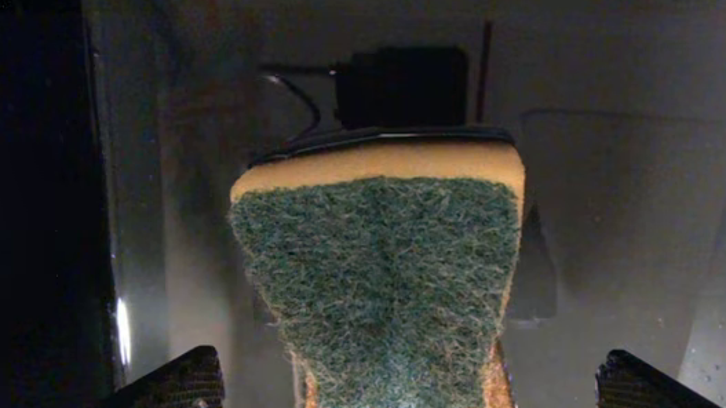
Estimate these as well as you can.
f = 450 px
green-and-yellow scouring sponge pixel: (x=379, y=283)
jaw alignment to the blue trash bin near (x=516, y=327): Not in this picture
